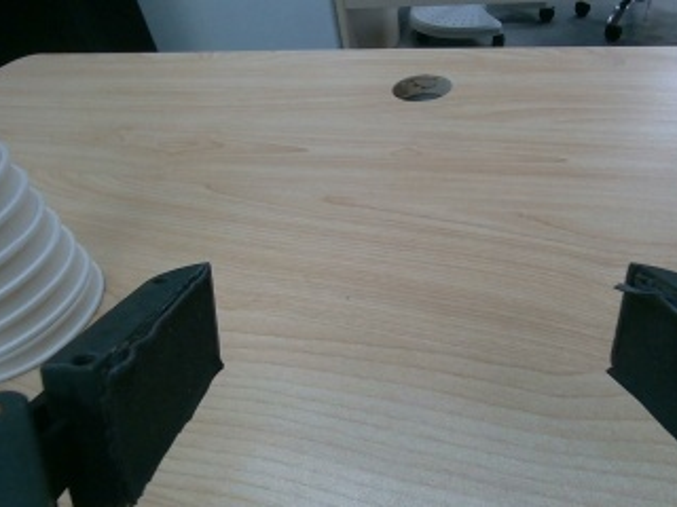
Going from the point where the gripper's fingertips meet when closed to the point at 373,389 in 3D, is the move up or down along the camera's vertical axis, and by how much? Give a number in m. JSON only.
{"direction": "down", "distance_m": 0.050}

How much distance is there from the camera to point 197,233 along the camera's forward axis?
0.289m

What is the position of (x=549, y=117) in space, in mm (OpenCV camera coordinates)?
(150, -97, 315)

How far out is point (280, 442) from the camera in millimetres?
181

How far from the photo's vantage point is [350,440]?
0.177 m

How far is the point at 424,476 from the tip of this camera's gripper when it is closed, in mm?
90

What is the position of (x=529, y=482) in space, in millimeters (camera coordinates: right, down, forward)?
(66, 79, 153)

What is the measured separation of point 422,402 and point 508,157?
18.0cm

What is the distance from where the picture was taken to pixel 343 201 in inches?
11.24

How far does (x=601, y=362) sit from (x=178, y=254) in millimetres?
228

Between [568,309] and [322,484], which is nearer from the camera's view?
[322,484]

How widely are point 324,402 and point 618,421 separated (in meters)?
0.113

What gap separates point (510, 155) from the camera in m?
0.291

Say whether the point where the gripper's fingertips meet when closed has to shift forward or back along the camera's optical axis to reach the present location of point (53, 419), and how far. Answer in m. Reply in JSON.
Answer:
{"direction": "back", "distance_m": 0.049}

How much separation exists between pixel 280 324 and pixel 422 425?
8.4 cm

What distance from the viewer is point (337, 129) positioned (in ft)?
1.154

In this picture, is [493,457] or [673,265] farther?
[673,265]

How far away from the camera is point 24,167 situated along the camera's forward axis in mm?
393

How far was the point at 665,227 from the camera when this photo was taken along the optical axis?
22.4 centimetres

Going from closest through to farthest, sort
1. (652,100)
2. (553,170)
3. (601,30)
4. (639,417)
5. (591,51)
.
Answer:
(639,417)
(553,170)
(652,100)
(591,51)
(601,30)

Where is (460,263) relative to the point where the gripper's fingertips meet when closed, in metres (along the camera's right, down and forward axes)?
(0.045, -0.002, 0.120)

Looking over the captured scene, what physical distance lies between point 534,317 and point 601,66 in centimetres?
27.1

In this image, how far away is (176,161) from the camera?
1.176 ft

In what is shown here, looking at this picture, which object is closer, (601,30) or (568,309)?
(568,309)

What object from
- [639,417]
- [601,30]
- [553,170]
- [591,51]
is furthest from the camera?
[601,30]

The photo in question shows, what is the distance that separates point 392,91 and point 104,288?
262mm

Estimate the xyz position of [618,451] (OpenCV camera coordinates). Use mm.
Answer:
(99, 70, 154)
